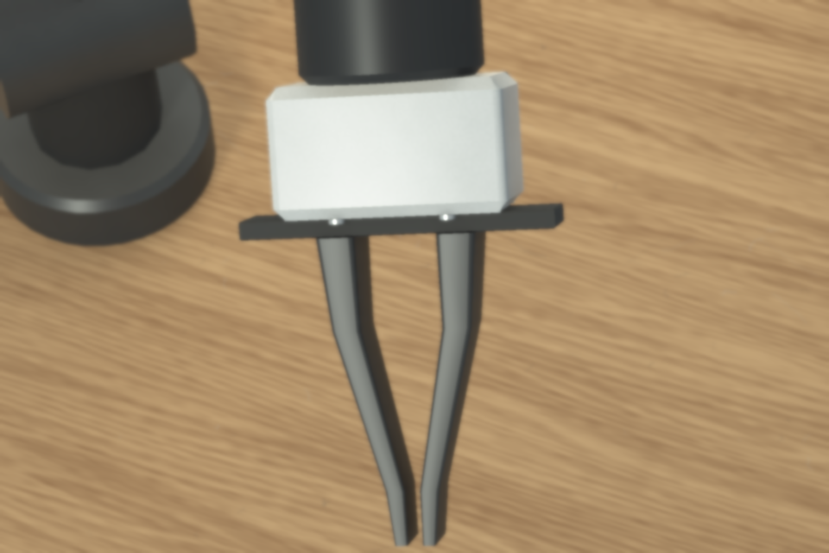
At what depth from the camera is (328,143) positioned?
28.44 inches

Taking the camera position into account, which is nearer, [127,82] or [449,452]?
[449,452]

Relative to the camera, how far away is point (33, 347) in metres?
1.14

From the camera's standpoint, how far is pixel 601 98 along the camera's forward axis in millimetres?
1214

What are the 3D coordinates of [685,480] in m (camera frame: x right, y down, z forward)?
(0.121, 0.091, 1.082)

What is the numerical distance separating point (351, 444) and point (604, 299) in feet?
0.46

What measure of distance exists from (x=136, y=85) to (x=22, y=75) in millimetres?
71

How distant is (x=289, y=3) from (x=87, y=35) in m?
0.21

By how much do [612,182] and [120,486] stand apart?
0.28 meters

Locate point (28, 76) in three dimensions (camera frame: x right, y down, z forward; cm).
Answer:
(-17.0, -8.8, 107.0)

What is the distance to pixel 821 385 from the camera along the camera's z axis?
1109 millimetres

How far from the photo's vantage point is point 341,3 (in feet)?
2.31

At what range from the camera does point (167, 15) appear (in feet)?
3.54

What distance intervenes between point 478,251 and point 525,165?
0.46 m

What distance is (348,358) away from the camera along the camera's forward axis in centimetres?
73.7

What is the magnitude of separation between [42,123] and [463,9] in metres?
0.47

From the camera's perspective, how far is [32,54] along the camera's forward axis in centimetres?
106.4

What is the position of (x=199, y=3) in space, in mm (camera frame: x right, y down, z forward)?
(-112, -142, 1261)

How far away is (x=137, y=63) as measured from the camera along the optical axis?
3.590 feet

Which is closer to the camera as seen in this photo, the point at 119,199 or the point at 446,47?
the point at 446,47

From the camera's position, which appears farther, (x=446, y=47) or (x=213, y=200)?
(x=213, y=200)
